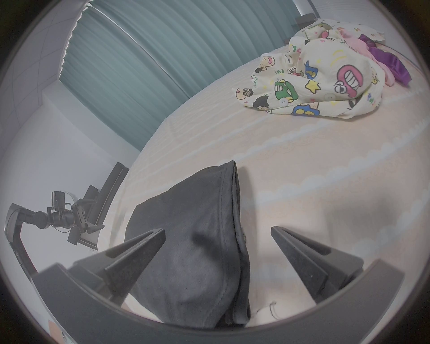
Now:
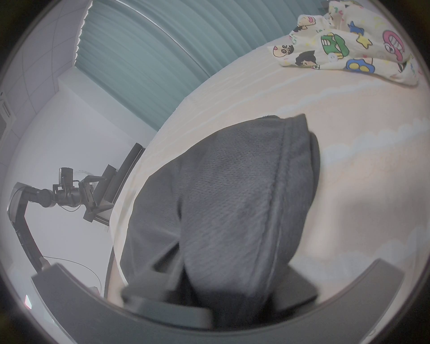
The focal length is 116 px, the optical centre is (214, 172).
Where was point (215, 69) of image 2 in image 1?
[194, 91]
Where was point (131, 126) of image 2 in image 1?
[113, 145]
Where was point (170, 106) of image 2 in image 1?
[151, 125]
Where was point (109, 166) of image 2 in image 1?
[91, 186]
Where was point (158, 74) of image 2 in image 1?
[139, 94]
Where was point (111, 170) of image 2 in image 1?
[93, 190]
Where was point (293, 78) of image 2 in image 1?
[249, 122]
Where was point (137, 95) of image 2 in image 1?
[118, 114]
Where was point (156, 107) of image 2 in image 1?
[137, 126]
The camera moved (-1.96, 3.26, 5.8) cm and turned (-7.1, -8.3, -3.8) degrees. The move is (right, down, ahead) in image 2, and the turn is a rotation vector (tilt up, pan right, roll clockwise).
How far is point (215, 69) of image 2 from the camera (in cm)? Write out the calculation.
Match in image 1: (194, 91)
Lens distortion: too large to triangulate
Depth ≈ 111.0 cm
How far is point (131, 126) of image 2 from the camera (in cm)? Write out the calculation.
Match in image 1: (113, 145)
Lens distortion: too large to triangulate
Depth ≈ 187.1 cm
